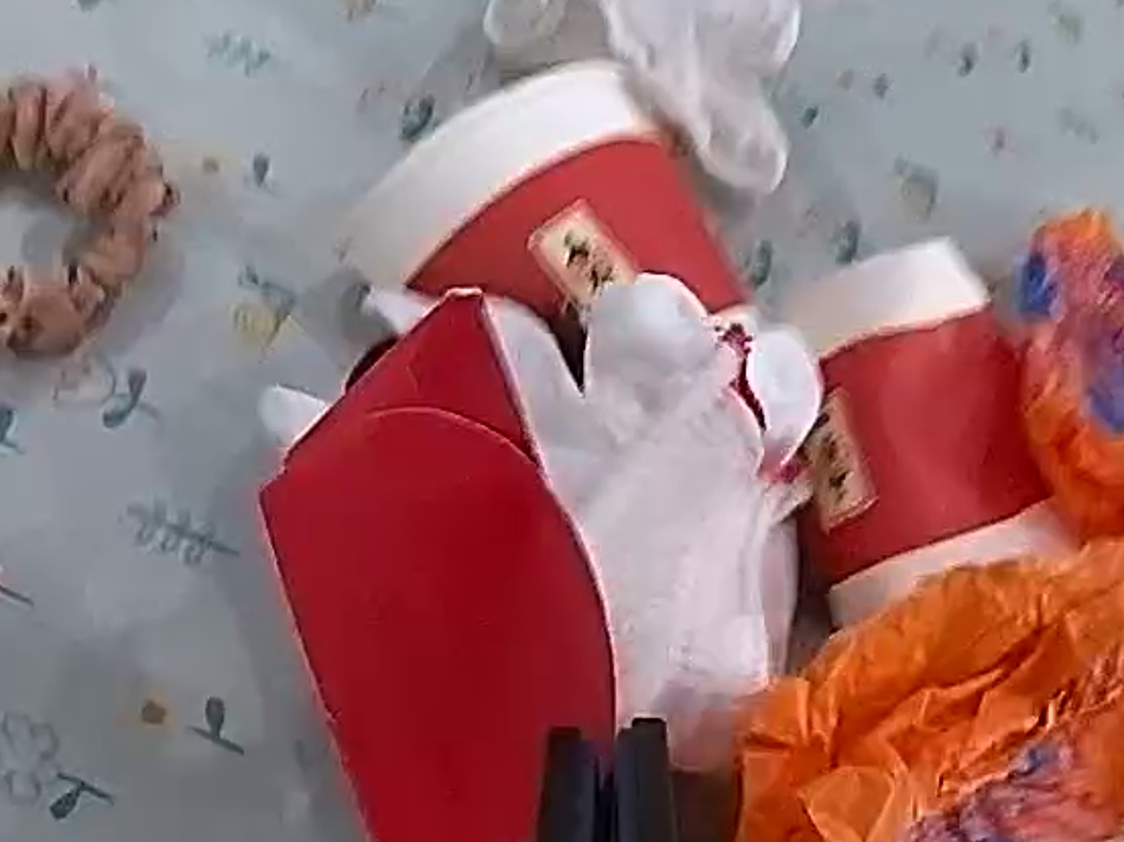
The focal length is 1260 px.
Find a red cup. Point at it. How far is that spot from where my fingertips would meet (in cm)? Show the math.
Where the fingertips would meet: pixel (603, 763), depth ≈ 13.1 cm
Red cup: pixel (551, 192), depth ≈ 26.6 cm
Ahead = object depth − fingertip depth = 26.6 − 13.1 = 13.5 cm
Right of the fingertips ≈ -1.1 cm
Down from the fingertips ≈ -8.7 cm
Total distance = √(ahead² + right² + down²) = √(13.5² + (-1.1)² + (-8.7)²) = 16.1 cm
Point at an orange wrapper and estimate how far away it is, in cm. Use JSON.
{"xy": [1003, 725], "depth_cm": 23.2}
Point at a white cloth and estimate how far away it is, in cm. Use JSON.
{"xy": [698, 17], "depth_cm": 31.4}
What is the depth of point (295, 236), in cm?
28.9
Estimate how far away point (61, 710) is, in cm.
22.1
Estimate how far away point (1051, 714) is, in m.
0.239
